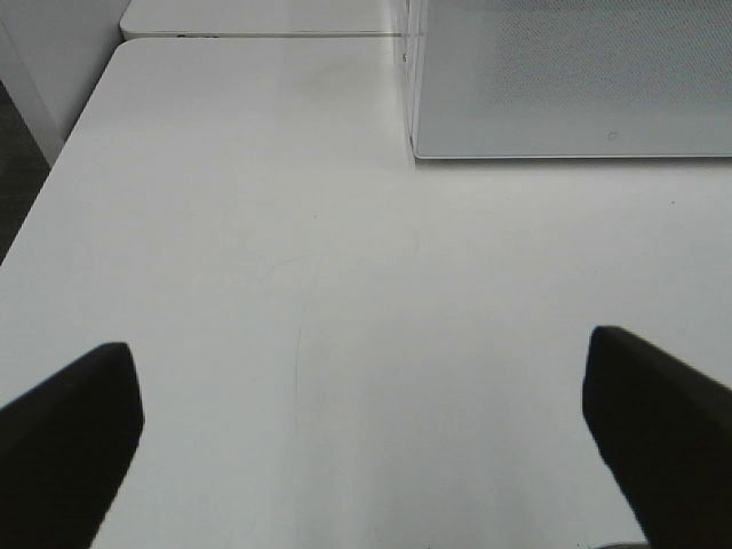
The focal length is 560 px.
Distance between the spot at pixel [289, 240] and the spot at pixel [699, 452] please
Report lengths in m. ~0.402 meters
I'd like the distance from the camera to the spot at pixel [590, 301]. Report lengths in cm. ~42.2 centimeters
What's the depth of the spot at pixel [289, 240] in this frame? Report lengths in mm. ~470 millimeters
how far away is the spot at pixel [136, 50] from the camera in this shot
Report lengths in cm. ~67.7 centimeters
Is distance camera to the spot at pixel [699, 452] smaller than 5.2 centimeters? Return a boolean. False
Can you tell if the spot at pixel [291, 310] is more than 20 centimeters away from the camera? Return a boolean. True
